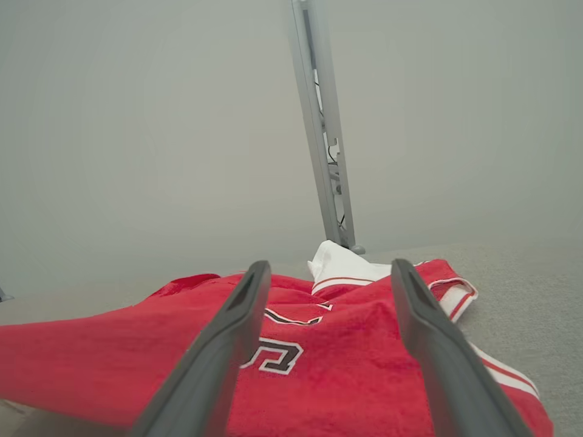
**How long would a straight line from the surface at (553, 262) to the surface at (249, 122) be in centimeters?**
about 56.8 centimeters

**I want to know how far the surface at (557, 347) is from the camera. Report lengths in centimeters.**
about 19.9 centimeters

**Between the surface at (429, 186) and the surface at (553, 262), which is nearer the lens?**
the surface at (553, 262)

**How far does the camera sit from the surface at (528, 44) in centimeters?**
about 50.3 centimeters

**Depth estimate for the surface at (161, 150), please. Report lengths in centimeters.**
about 68.8 centimeters

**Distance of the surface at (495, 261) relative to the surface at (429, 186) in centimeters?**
about 32.1 centimeters

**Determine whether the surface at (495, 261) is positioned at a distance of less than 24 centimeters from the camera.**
no

